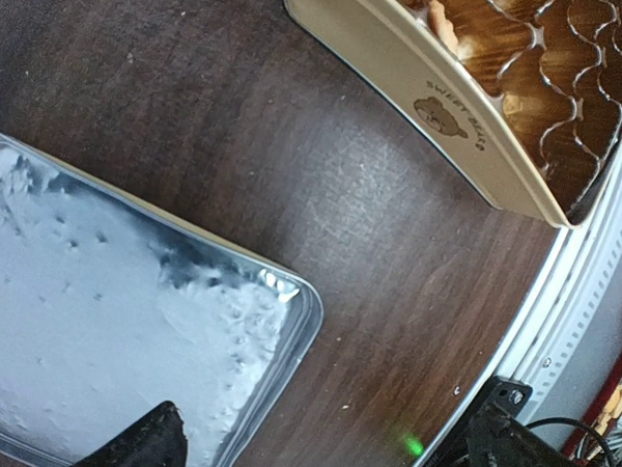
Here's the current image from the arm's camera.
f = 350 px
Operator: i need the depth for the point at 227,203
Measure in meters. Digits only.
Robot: 0.148
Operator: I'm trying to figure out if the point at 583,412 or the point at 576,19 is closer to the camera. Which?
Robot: point at 576,19
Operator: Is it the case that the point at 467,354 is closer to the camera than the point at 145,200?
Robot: no
